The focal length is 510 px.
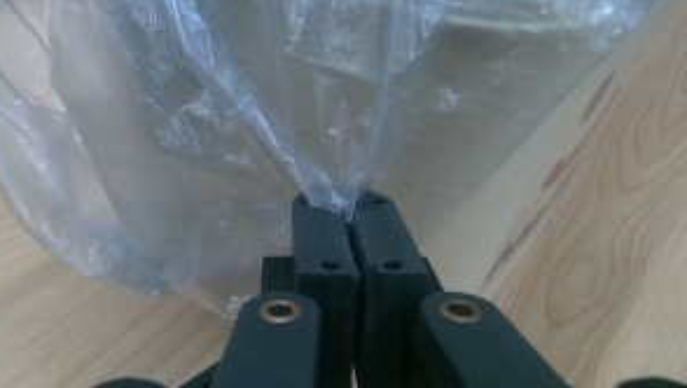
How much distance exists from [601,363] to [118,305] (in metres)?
0.195

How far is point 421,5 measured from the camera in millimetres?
102

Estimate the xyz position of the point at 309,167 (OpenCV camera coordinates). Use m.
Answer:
(-0.008, -0.006, 0.111)

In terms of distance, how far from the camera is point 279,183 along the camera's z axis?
120mm

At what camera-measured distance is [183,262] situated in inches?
6.27

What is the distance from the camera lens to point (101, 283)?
0.211 meters

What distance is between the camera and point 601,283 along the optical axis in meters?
0.232

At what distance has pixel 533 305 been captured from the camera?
8.70 inches

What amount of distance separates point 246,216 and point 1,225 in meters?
0.171

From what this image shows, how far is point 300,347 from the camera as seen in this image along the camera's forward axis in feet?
0.210

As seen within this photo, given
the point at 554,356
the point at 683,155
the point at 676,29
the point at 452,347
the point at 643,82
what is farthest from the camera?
the point at 676,29

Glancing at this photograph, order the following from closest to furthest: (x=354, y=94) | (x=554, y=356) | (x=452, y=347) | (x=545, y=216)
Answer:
(x=452, y=347), (x=354, y=94), (x=554, y=356), (x=545, y=216)

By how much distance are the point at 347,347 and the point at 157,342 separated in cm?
14.1

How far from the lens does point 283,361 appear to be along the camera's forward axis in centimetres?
6.1

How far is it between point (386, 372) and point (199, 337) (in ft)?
0.447

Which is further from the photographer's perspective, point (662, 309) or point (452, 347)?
point (662, 309)

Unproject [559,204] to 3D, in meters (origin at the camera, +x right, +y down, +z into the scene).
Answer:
(0.106, 0.005, 0.265)

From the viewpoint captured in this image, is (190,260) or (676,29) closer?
(190,260)

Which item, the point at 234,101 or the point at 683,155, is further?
the point at 683,155

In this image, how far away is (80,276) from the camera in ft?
0.699

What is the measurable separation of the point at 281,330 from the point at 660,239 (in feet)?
0.792

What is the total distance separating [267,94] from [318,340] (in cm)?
6.2

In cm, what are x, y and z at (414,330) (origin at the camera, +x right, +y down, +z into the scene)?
(1.0, 2.0, 7.6)
